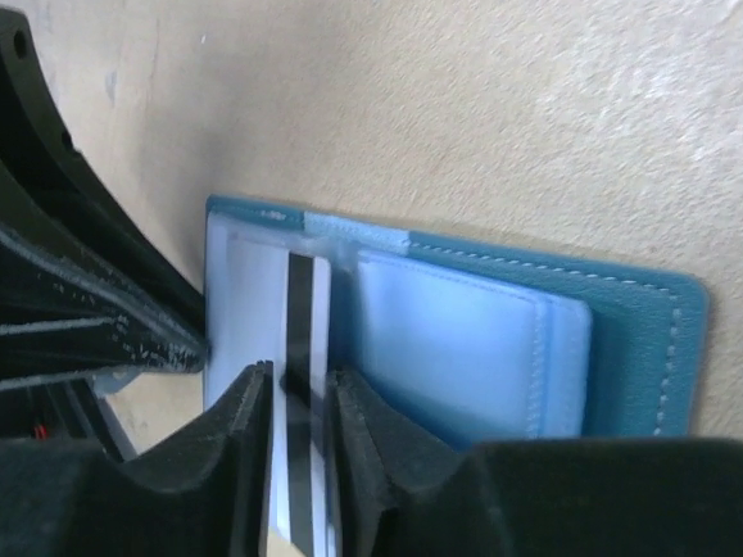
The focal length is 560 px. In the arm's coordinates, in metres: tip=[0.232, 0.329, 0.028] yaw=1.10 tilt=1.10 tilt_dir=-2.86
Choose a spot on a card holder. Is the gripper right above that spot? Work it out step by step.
Card holder: pixel (639, 352)
Spot straight below the gripper: (309, 390)
Error right in the picture ~ 0.077 m
Error up in the picture ~ 0.020 m
Picture right, in the arm's axes = (cos(yaw), sin(yaw)) = (cos(1.10), sin(1.10)) = (0.454, 0.891)
Picture up, in the arm's axes = (-sin(yaw), cos(yaw)) = (-0.891, 0.454)
Move = error right * picture right + error up * picture up = 0.077 * (0.454, 0.891) + 0.020 * (-0.891, 0.454) = (0.017, 0.078) m
Goal = tip + move = (0.232, 0.329) + (0.017, 0.078) = (0.249, 0.407) m
Distance to move = sqrt(0.017**2 + 0.078**2) = 0.080 m
Lined up (within 0.02 m)? 0.080 >= 0.02, so no
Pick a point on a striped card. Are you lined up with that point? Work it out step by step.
Striped card: pixel (303, 313)
Spot straight below the gripper: (309, 390)
Error right in the picture ~ -0.002 m
Error up in the picture ~ 0.020 m
Picture right, in the arm's axes = (cos(yaw), sin(yaw)) = (cos(1.10), sin(1.10)) = (0.454, 0.891)
Picture up, in the arm's axes = (-sin(yaw), cos(yaw)) = (-0.891, 0.454)
Move = error right * picture right + error up * picture up = -0.002 * (0.454, 0.891) + 0.020 * (-0.891, 0.454) = (-0.019, 0.007) m
Goal = tip + move = (0.232, 0.329) + (-0.019, 0.007) = (0.213, 0.336) m
Distance to move = sqrt((-0.019)**2 + 0.007**2) = 0.02025 m
Lined up (within 0.02 m)? 0.02025 >= 0.02, so no
